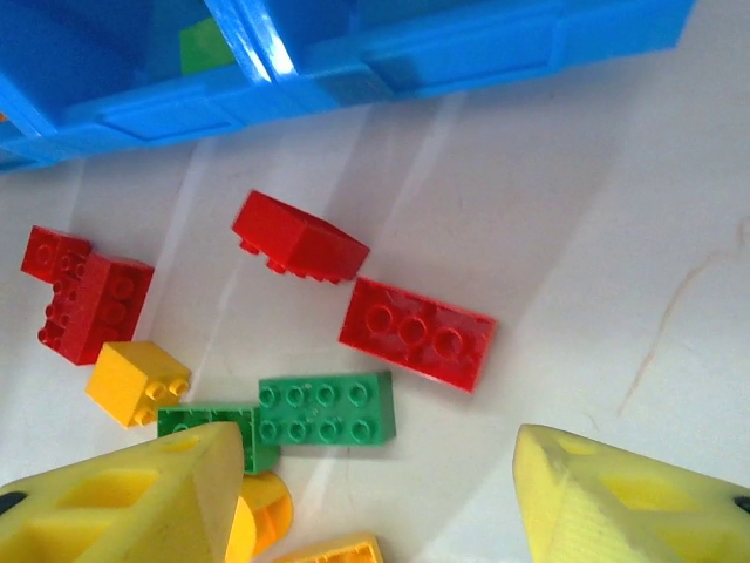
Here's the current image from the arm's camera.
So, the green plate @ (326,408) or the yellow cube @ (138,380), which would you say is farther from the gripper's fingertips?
The yellow cube
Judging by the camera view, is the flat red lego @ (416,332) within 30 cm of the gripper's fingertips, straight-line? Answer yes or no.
Yes
